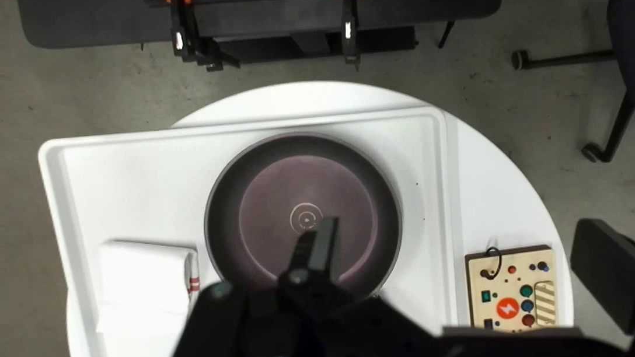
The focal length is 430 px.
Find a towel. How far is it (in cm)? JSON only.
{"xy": [143, 283], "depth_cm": 71.5}
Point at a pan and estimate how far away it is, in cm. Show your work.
Position in the image: (268, 195)
Endpoints: (209, 206), (398, 220)
Size in the image = √((398 − 209)² + (220 − 206)²) = 190 px
Physical size ≈ 30.0 cm
Distance from the camera = focal length × physical size ÷ size in the image = 430 × 30.0 ÷ 190 = 67.9 cm
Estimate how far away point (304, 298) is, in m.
0.11
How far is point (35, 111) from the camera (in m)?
1.35
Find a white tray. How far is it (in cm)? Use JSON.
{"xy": [134, 195], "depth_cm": 71.2}
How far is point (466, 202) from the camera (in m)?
0.72
